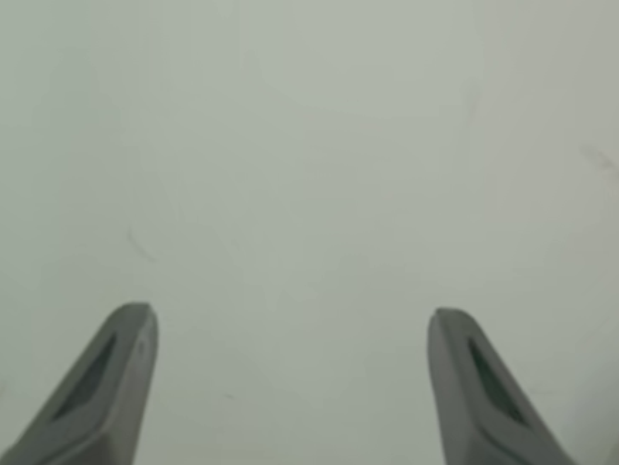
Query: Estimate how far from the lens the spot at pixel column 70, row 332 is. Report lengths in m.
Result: 0.726 m.
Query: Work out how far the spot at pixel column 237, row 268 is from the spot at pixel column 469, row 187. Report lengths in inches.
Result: 9.0 in.
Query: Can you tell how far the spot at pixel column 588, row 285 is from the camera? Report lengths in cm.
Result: 59.8 cm.
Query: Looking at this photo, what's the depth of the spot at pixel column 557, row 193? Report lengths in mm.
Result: 577 mm.
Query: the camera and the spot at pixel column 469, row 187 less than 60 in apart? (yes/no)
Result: Yes.
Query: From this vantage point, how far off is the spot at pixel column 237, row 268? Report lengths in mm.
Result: 663 mm.
